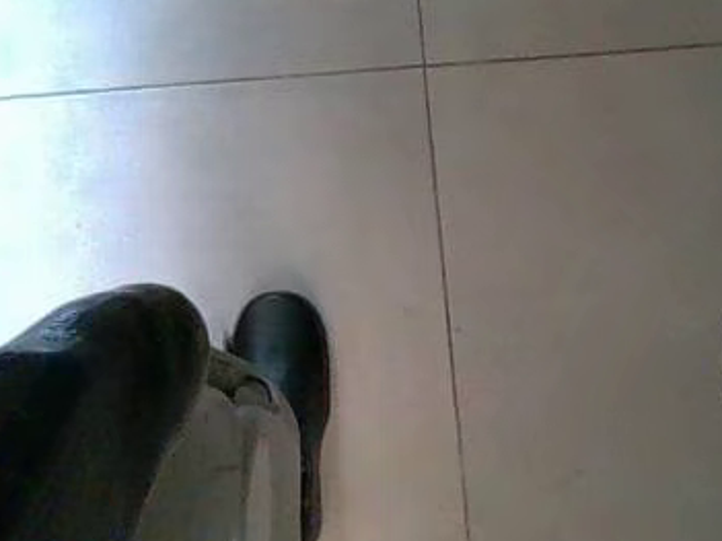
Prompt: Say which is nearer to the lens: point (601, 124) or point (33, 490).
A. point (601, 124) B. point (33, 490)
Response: B. point (33, 490)

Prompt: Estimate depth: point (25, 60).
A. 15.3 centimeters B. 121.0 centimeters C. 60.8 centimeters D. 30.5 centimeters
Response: C. 60.8 centimeters

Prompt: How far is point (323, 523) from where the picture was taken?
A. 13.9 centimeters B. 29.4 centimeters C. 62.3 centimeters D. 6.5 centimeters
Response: C. 62.3 centimeters

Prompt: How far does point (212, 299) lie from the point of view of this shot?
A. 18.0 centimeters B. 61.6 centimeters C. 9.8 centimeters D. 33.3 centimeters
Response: B. 61.6 centimeters

